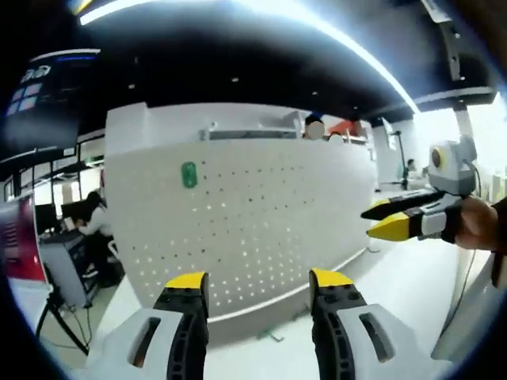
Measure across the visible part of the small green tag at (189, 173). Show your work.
Actual size ≈ 4.4 cm
Edge pixels: (189, 161), (189, 188)
Size in pixels = 188 − 161 = 27 px
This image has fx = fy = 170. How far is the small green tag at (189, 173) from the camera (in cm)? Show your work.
Distance = focal length × actual size ÷ size in pixels = 170 × 4.4 ÷ 27 = 27.7 cm
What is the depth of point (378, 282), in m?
0.304
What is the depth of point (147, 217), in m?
0.240
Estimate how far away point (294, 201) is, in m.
0.355
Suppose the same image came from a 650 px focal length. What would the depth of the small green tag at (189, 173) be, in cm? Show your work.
Distance = focal length × actual size ÷ size in pixels = 650 × 4.4 ÷ 27 = 105.9 cm
